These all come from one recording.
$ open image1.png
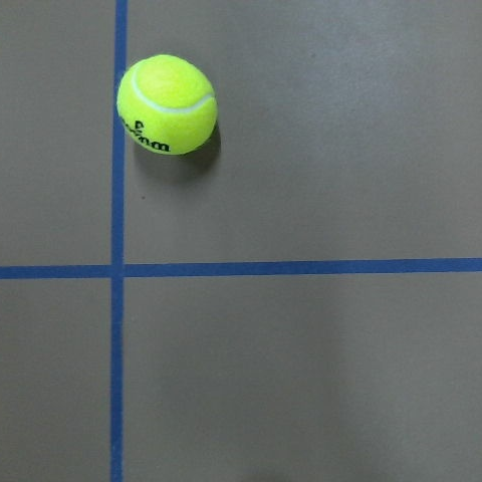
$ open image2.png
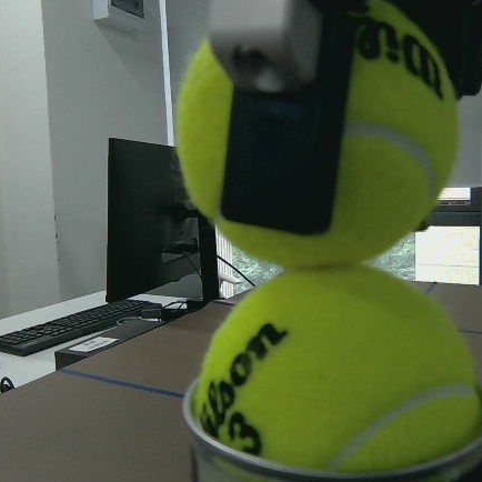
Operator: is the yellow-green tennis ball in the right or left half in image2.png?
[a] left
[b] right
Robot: b
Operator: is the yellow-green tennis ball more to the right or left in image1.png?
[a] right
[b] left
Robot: b
